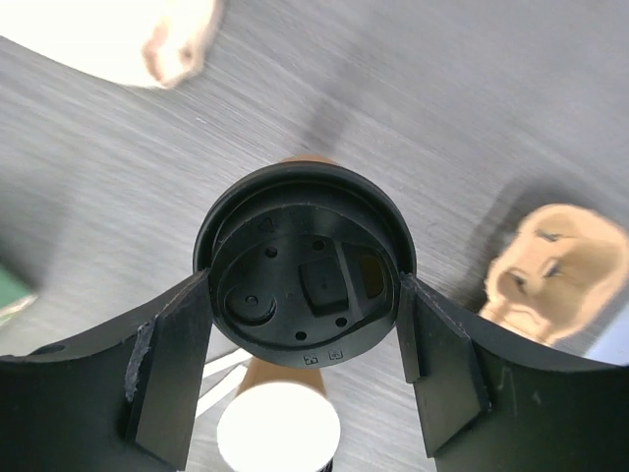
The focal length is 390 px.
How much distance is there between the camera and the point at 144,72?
0.28 meters

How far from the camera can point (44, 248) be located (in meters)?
0.34

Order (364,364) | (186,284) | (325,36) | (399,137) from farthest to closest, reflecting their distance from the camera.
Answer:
(364,364) > (399,137) > (325,36) > (186,284)

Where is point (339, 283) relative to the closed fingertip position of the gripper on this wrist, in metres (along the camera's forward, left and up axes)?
(-0.005, -0.012, 0.000)

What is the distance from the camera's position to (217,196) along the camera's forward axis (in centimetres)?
32.7

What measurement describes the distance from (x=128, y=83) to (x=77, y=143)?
2.79 inches

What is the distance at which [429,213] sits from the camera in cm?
33.7

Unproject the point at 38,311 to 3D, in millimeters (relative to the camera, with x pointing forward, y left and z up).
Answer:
(351, 255, -70)

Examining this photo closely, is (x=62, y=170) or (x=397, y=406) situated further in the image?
(x=397, y=406)

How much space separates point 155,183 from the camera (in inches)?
12.69

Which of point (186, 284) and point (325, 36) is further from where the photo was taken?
point (325, 36)

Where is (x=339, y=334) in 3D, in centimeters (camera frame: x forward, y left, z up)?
(15.2, -0.9, -3.9)

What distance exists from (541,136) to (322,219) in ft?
0.91

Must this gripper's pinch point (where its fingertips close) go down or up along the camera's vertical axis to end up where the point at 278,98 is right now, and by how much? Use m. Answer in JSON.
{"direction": "up", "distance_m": 0.127}

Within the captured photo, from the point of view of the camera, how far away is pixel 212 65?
0.979ft

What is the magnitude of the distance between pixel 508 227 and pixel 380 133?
145 millimetres

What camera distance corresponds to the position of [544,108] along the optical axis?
1.036 ft

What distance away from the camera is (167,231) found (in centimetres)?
33.4

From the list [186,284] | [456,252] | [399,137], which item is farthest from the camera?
[456,252]

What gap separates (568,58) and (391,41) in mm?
144

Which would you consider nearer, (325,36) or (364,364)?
(325,36)

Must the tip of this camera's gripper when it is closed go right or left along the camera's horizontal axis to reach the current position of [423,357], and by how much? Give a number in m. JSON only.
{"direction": "right", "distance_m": 0.037}

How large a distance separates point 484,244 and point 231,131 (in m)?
0.24

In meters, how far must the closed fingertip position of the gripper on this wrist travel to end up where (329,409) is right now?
0.17

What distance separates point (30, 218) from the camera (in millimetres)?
327

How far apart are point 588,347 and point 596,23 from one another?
296 millimetres

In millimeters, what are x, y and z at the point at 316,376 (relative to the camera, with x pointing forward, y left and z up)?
(310, -1, -113)
